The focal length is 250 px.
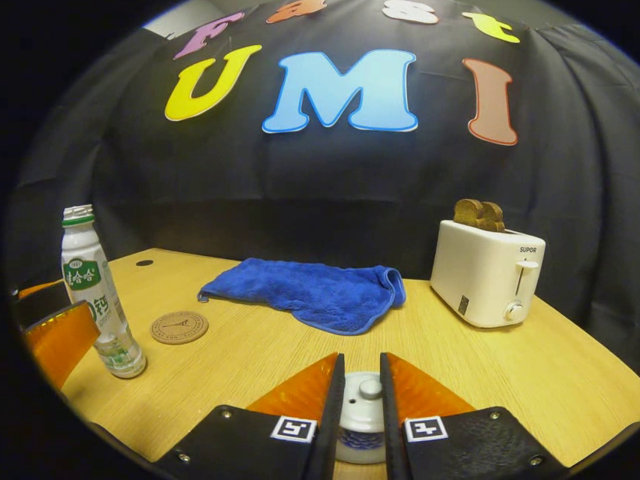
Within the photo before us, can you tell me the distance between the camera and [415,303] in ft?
1.245

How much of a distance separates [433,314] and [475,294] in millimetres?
87

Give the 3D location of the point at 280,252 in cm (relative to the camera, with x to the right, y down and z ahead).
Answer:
(-9.4, 3.1, 56.4)

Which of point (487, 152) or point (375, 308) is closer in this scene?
point (375, 308)

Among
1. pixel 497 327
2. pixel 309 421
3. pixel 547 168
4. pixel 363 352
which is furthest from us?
pixel 547 168

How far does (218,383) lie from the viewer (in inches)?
7.02

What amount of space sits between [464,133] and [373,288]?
46.3 cm

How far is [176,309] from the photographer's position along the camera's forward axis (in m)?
0.322

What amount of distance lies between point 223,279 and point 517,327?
0.509 metres

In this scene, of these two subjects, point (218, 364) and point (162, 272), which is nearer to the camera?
point (218, 364)

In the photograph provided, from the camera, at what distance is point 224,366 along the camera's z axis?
206 mm

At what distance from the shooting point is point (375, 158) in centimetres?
48.4

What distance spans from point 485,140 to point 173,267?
861 mm

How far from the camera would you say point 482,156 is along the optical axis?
44.9 centimetres

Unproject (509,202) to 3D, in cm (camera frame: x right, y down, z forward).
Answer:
(46.6, -11.9, 45.6)

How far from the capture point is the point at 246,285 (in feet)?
1.290

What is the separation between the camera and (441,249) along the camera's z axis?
0.418 meters

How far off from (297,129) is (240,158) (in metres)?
0.161

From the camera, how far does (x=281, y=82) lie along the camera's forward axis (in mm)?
479

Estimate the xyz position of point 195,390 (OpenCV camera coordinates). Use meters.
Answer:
(-0.126, 0.154, 0.162)

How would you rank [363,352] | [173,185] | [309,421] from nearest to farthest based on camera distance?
[309,421]
[363,352]
[173,185]

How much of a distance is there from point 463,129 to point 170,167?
795 mm
